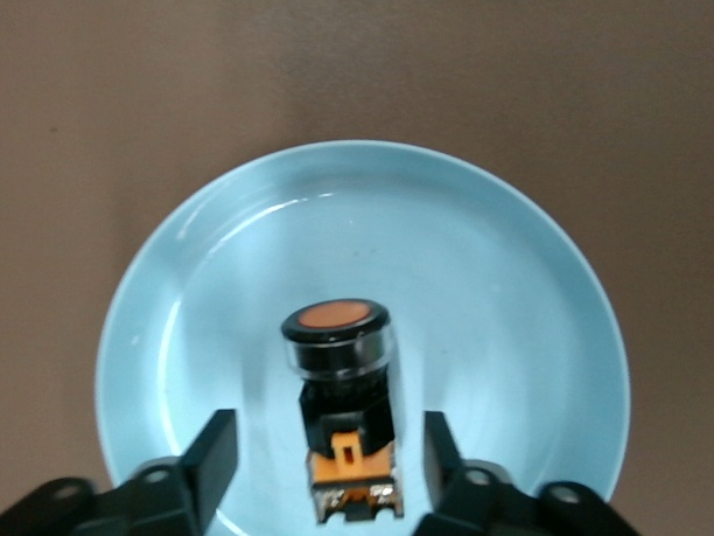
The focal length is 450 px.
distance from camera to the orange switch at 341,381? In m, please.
Approximately 0.136 meters
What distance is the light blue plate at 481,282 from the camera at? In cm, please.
Approximately 16.2 centimeters
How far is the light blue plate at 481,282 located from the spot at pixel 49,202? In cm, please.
Approximately 16.8 centimeters
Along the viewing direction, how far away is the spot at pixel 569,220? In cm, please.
Approximately 16.7 centimeters
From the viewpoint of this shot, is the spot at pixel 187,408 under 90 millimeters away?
No
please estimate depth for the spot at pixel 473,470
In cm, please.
Approximately 11.5 centimeters
